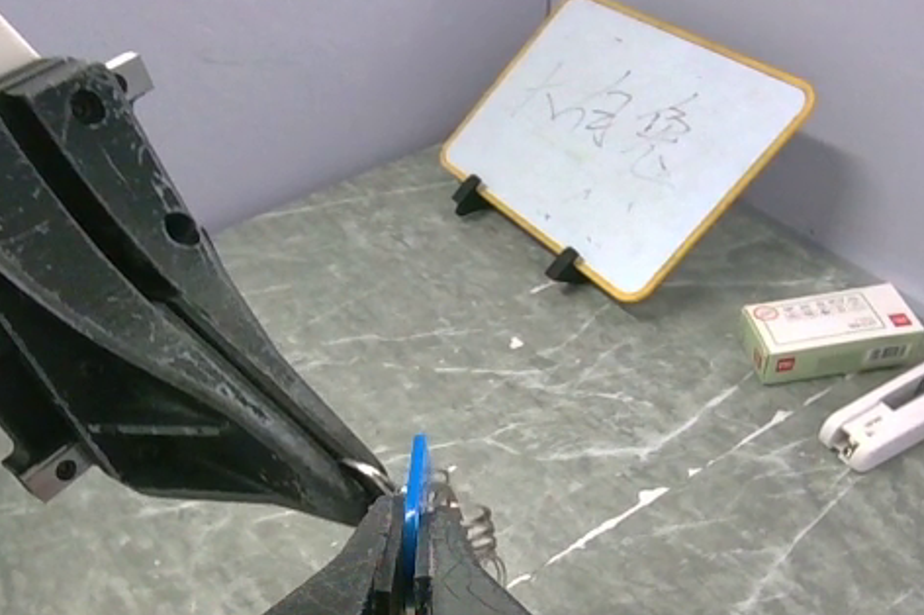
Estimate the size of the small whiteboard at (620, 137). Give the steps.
Physical size ≈ 21.1 cm
Opposite edges: (540, 238), (699, 39)
Size in pixels = √((699 − 540)² + (238 − 39)²) = 255 px
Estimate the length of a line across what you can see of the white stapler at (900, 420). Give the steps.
Physical size ≈ 4.3 cm
Opposite edges: (880, 385), (913, 443)
Size in pixels = √((913 − 880)² + (443 − 385)²) = 67 px
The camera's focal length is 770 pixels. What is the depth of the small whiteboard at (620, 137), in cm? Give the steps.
Depth = focal length × physical size / size in pixels = 770 × 21.1 / 255 = 63.7 cm
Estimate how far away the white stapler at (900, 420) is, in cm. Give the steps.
Depth = focal length × physical size / size in pixels = 770 × 4.3 / 67 = 49.4 cm
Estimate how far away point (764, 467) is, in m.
0.520
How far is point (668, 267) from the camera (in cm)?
59.8
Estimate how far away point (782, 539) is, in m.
0.481
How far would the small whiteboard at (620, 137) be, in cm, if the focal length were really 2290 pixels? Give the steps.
Depth = focal length × physical size / size in pixels = 2290 × 21.1 / 255 = 189.5 cm
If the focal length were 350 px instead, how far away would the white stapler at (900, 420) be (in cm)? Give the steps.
Depth = focal length × physical size / size in pixels = 350 × 4.3 / 67 = 22.5 cm
